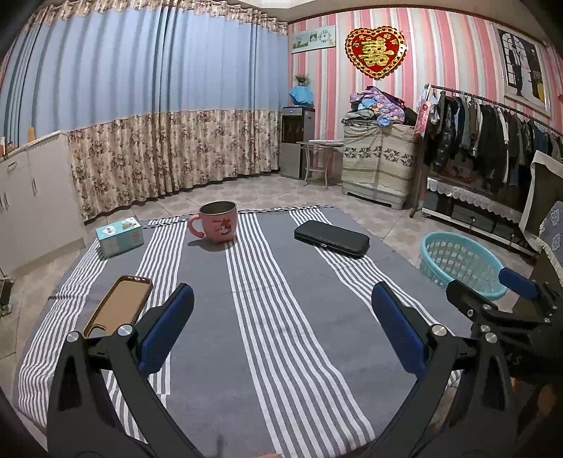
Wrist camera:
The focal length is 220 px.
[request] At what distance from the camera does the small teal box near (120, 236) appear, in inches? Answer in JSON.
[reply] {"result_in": 14.5}
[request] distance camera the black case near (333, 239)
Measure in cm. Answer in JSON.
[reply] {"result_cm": 43.3}
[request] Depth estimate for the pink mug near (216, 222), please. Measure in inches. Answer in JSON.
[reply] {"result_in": 16.1}
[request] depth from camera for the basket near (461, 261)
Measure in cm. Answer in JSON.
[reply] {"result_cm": 43.2}
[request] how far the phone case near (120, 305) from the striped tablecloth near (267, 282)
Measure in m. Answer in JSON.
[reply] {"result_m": 0.241}
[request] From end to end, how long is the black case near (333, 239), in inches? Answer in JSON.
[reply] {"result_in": 6.3}
